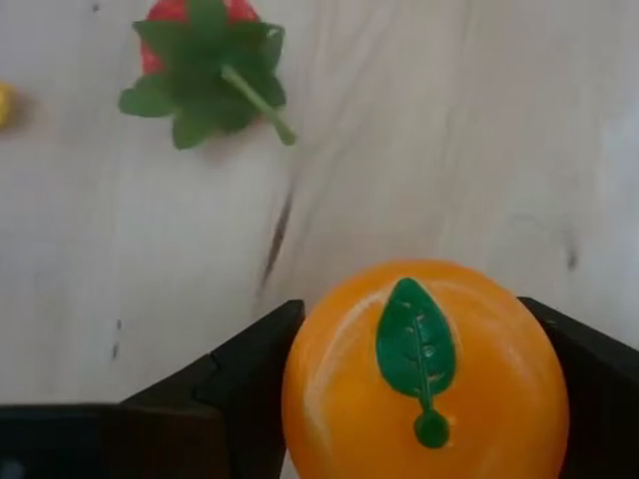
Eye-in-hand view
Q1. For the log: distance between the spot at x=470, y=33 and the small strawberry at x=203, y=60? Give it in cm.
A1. 8.0cm

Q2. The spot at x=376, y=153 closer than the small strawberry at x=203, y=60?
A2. no

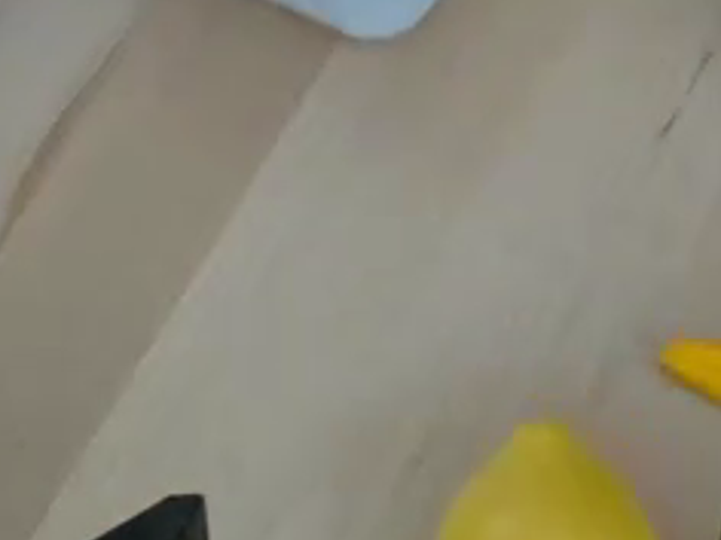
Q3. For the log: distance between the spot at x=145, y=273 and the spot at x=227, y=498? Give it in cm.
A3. 5.6cm

